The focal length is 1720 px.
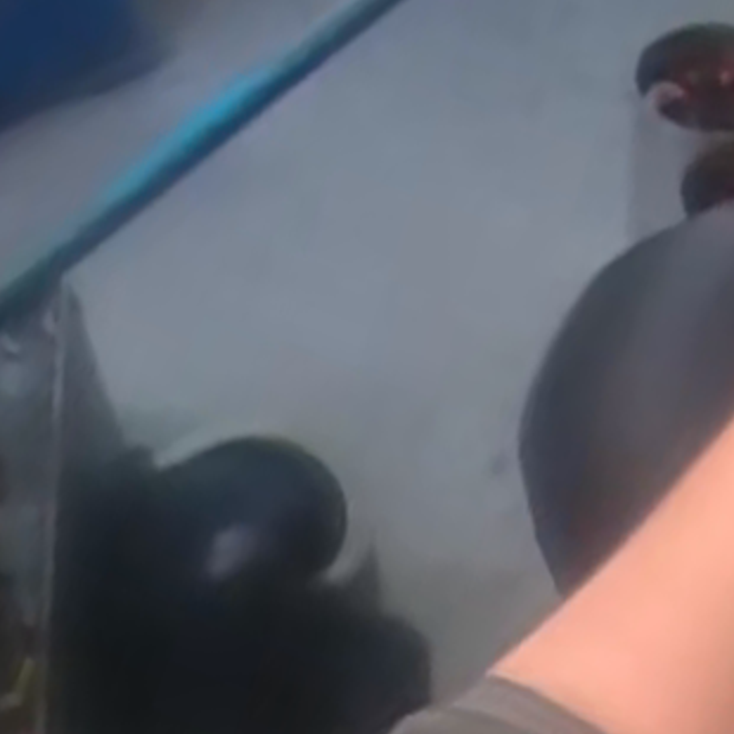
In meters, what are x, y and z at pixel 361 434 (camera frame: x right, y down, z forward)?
(-0.003, 0.038, 0.988)

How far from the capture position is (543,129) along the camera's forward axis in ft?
3.535

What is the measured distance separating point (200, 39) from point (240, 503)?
539mm

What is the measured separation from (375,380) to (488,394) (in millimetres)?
73

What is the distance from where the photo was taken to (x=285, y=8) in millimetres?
1218

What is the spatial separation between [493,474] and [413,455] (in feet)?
0.159

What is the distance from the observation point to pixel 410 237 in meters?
1.033

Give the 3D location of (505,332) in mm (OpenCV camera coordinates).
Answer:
(84, -21, 1047)

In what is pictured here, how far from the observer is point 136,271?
0.936 m

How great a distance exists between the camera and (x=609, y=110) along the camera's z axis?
109.5cm

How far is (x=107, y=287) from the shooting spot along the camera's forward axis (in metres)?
0.936

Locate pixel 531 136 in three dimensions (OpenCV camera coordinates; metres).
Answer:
(0.104, -0.145, 1.073)

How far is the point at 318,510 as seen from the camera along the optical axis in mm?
768

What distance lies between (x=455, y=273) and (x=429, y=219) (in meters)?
0.037

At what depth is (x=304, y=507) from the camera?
0.763 meters

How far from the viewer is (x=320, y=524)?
764 mm

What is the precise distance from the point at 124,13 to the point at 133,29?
0.045 ft

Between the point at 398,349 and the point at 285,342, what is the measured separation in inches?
2.89
